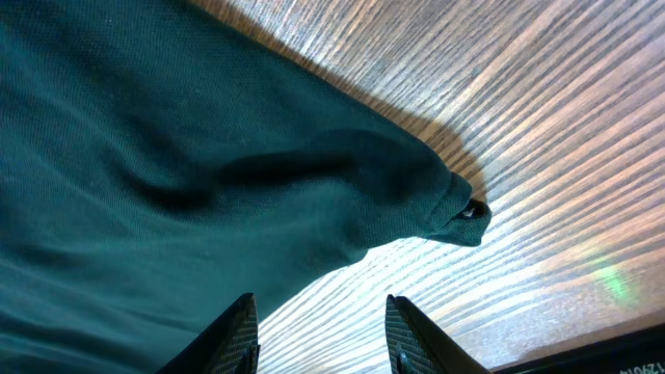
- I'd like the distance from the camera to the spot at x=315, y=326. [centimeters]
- 24.9 cm
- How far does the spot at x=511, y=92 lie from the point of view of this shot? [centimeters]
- 10.8 cm
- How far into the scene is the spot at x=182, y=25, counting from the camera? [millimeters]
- 95 mm
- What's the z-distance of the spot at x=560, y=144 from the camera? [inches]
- 4.8 in
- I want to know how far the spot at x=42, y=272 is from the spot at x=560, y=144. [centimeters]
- 25.9 cm
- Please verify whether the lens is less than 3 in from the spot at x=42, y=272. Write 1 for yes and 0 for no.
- 0
